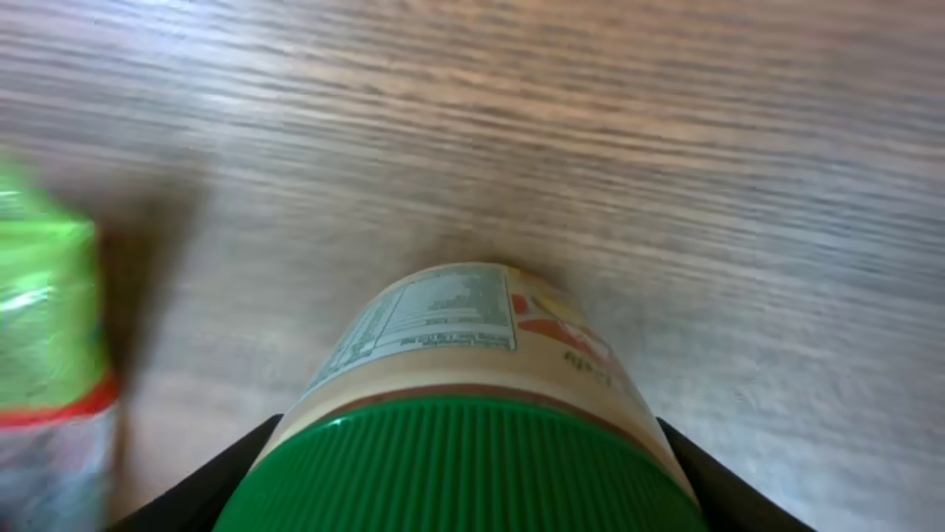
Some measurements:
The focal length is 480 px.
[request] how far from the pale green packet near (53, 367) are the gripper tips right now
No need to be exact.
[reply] 110 mm, roughly.
